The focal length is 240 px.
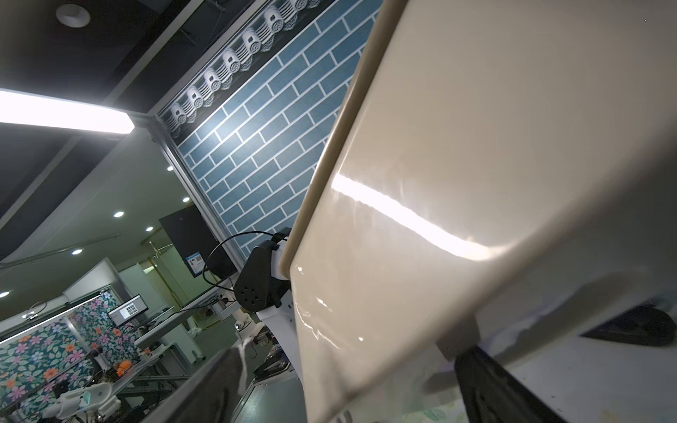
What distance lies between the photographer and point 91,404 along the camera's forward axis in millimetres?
559

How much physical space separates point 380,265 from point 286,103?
690mm

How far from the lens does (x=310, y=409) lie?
11.3cm

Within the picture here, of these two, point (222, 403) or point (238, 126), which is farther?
point (238, 126)

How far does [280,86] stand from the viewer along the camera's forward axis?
66.3 centimetres

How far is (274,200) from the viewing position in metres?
0.737

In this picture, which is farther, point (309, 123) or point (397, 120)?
point (309, 123)

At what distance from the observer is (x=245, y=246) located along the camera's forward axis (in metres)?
0.794

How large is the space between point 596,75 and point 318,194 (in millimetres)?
92

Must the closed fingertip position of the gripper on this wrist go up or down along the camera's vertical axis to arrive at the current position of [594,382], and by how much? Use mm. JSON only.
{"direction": "down", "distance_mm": 184}

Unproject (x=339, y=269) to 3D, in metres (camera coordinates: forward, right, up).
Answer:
(0.099, -0.001, -0.020)

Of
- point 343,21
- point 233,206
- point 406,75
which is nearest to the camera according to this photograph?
point 406,75

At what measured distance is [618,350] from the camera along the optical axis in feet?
1.245

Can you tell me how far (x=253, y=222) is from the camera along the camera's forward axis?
766 millimetres

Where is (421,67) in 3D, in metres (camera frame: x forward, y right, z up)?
(0.069, 0.023, 0.041)

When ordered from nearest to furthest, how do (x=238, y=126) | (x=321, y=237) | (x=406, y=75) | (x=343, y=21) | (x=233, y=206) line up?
(x=406, y=75) < (x=321, y=237) < (x=343, y=21) < (x=238, y=126) < (x=233, y=206)

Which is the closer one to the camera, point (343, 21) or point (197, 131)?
point (343, 21)

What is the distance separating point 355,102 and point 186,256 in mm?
958

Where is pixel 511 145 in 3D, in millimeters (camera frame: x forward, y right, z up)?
(50, 36, 14)

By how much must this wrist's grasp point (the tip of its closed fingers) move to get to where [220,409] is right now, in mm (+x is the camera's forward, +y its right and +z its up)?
(-13, -42, -11)

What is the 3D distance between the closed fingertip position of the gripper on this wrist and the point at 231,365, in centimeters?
4.2

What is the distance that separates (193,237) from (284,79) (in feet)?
1.929

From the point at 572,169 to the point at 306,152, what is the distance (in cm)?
68.0

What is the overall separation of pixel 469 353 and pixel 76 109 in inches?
31.05

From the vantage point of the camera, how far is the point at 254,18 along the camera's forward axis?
0.633m

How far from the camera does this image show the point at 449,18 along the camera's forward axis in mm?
62

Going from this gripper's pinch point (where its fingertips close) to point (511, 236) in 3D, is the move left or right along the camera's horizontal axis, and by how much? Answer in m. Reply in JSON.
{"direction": "right", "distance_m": 0.034}
